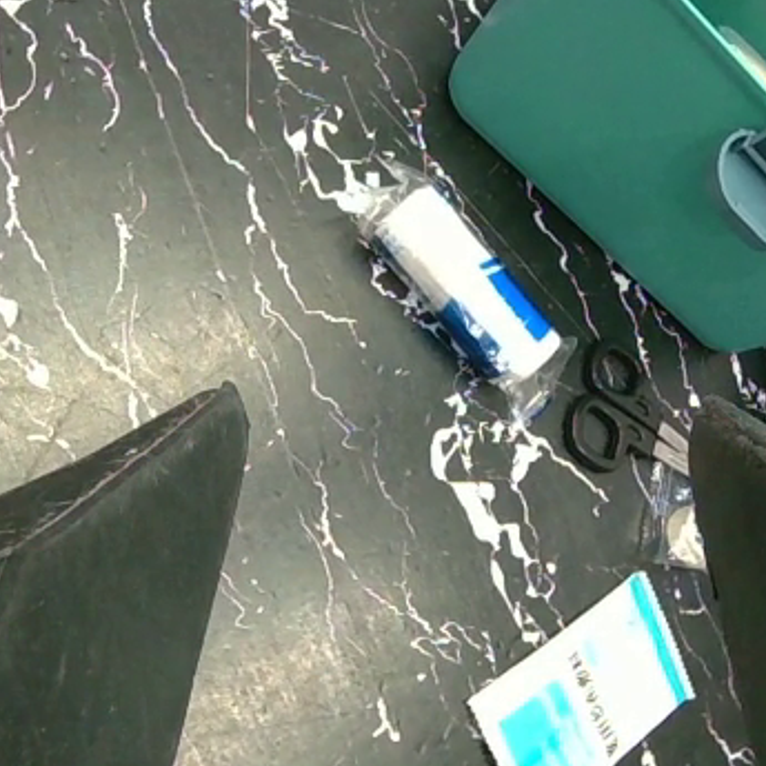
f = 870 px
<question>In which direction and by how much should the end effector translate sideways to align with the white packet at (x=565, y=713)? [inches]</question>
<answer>1.5 inches right to line up with the white packet at (x=565, y=713).</answer>
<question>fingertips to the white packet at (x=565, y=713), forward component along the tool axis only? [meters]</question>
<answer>0.014 meters or so.</answer>
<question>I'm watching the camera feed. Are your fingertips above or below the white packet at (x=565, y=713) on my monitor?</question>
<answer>The fingertips appear above the white packet at (x=565, y=713) in the camera image.</answer>
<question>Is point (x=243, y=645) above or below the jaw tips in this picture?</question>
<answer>In the picture, point (x=243, y=645) is below the jaw tips.</answer>
